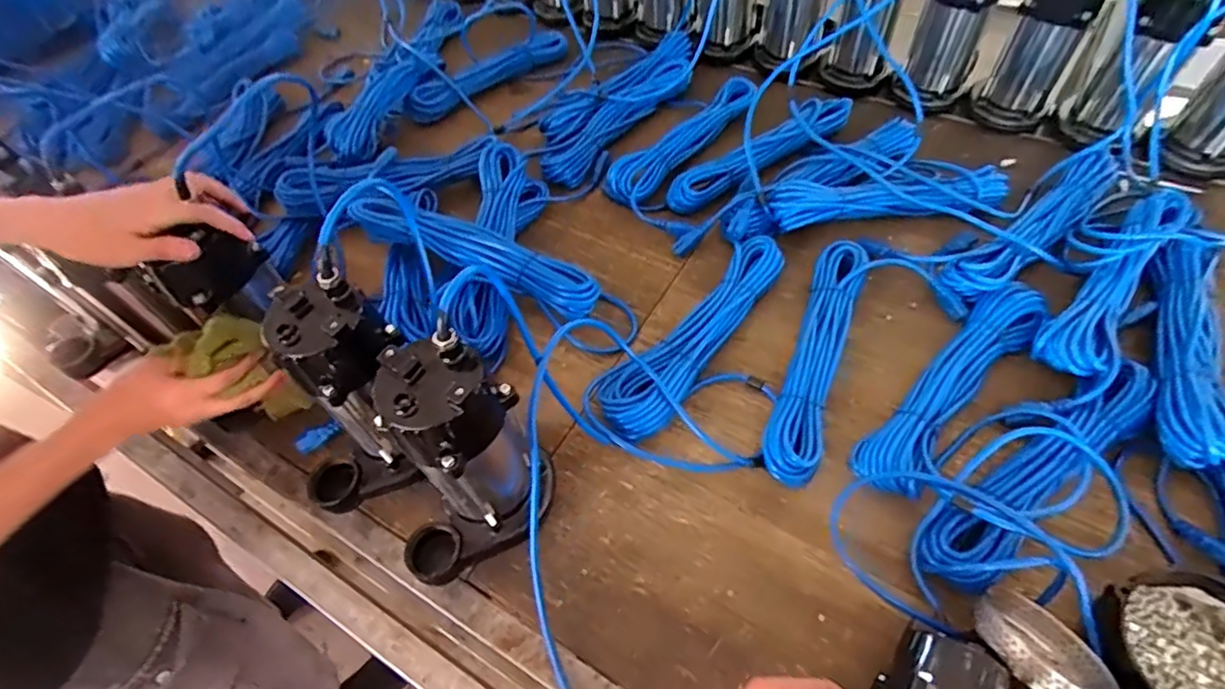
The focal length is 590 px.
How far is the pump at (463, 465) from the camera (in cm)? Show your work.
Edges: (441, 316), (492, 548)
Real size ≈ 21.1 cm
Size in pixels = sqrt((492 - 441)^2 + (548 - 316)^2) = 238 px
Distance from the camera = focal length * real size / size in pixels = 590 * 21.1 / 238 = 52.3 cm
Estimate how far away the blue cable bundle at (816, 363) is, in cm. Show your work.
Edges: (843, 240), (782, 484)
Real size ≈ 30.7 cm
Size in pixels = sqrt((843 - 782)^2 + (484 - 240)^2) = 252 px
Distance from the camera = focal length * real size / size in pixels = 590 * 30.7 / 252 = 71.9 cm
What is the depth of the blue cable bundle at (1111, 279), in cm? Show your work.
Edges: (1168, 189), (1061, 371)
Real size ≈ 25.8 cm
Size in pixels = sqrt((1168 - 1061)^2 + (371 - 189)^2) = 211 px
Distance from the camera = focal length * real size / size in pixels = 590 * 25.8 / 211 = 72.1 cm
